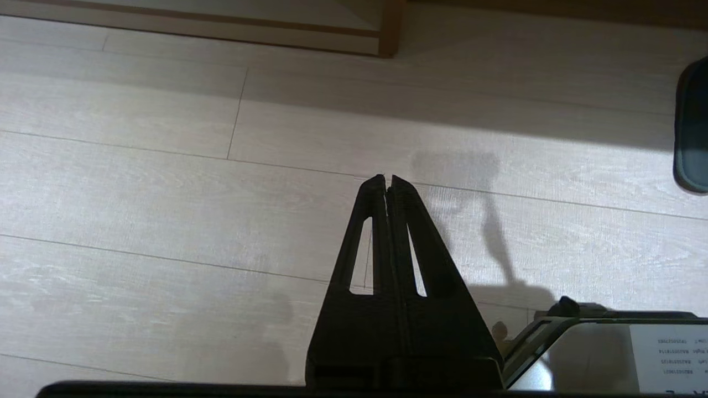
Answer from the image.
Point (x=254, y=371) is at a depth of 0.602 meters.
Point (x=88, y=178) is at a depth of 0.680 meters.
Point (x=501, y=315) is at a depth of 0.616 meters.
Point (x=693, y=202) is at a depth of 0.647 meters.
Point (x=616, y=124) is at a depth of 0.680 meters.
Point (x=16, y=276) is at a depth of 0.641 meters.
